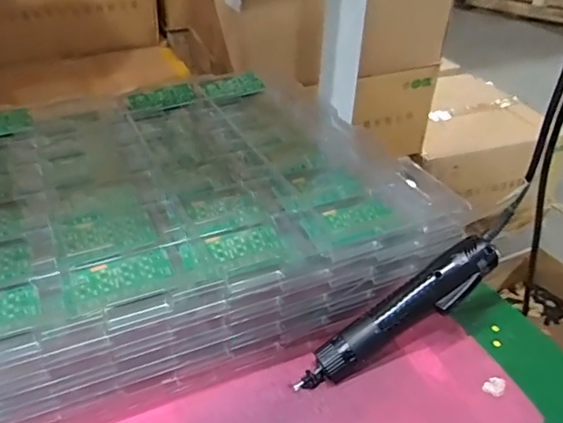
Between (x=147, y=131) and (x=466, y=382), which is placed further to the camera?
(x=147, y=131)

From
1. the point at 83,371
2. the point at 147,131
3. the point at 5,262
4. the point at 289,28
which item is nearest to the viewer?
the point at 83,371

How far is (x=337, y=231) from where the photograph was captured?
51.7 centimetres

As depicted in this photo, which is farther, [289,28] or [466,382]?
[289,28]

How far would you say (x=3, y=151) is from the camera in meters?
0.602

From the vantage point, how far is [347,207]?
0.545m

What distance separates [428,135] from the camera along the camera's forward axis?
184.4 centimetres

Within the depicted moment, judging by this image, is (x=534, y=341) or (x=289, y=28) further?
(x=289, y=28)

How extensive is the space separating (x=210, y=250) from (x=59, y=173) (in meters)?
0.217

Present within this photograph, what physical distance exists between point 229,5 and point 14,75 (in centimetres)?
68.4

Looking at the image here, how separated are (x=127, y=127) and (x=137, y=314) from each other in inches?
13.64

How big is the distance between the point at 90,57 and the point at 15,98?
0.291 metres

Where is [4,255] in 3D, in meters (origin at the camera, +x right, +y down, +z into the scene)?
(-0.261, 0.041, 0.470)

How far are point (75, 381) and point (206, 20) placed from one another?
1.353 meters

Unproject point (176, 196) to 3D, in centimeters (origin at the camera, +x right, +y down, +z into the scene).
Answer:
(-11.2, -1.6, 54.3)

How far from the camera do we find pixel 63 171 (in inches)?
22.60

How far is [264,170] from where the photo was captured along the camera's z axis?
0.600 meters

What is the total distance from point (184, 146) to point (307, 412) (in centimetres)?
34.5

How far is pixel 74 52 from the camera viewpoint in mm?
1462

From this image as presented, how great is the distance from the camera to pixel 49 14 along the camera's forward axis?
1.375 meters

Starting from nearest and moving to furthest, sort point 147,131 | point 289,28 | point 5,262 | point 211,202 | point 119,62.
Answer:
point 5,262, point 211,202, point 147,131, point 289,28, point 119,62

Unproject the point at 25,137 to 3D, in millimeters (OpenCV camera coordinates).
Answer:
(-325, -94, 634)

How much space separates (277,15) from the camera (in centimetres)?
112.4
